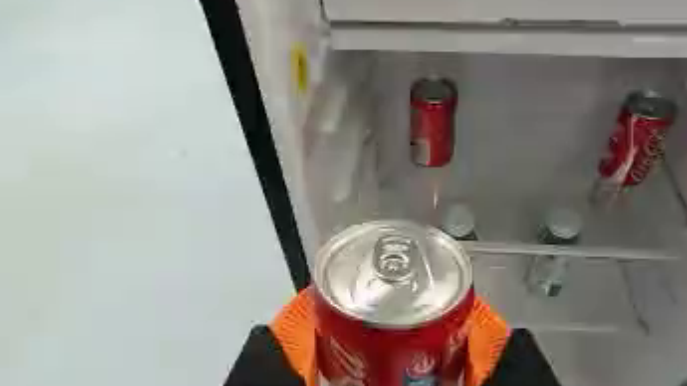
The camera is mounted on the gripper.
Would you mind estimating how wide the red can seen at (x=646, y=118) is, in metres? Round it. The red can seen at (x=646, y=118): about 0.06 metres.
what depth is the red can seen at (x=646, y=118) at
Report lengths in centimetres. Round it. I'd say 52 centimetres.
